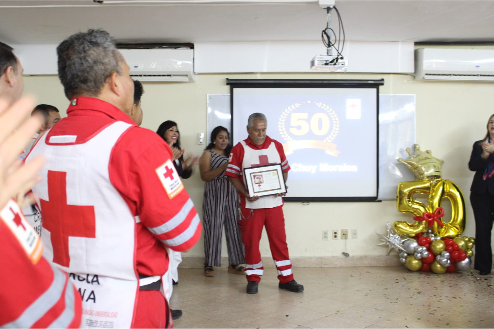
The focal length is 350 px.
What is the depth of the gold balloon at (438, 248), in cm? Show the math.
Edge pixels: (430, 247), (445, 247)
Real size ≈ 16.1 cm
Size in the image = 445 - 430 = 15 px
Depth = focal length × real size / size in the image = 350 × 16.1 / 15 = 375.7 cm
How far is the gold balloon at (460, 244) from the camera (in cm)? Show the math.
Edge pixels: (455, 237), (466, 251)
Real size ≈ 18.9 cm
Size in the image = √((466 - 455)² + (251 - 237)²) = 18 px
Depth = focal length × real size / size in the image = 350 × 18.9 / 18 = 367.5 cm
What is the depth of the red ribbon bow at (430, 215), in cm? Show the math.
Edge pixels: (414, 216), (442, 216)
Real size ≈ 30.8 cm
Size in the image = 442 - 414 = 28 px
Depth = focal length × real size / size in the image = 350 × 30.8 / 28 = 385.0 cm
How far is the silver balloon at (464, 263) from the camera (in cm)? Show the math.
Edge pixels: (456, 268), (471, 261)
Real size ≈ 16.8 cm
Size in the image = √((471 - 456)² + (268 - 261)²) = 17 px
Depth = focal length × real size / size in the image = 350 × 16.8 / 17 = 345.9 cm
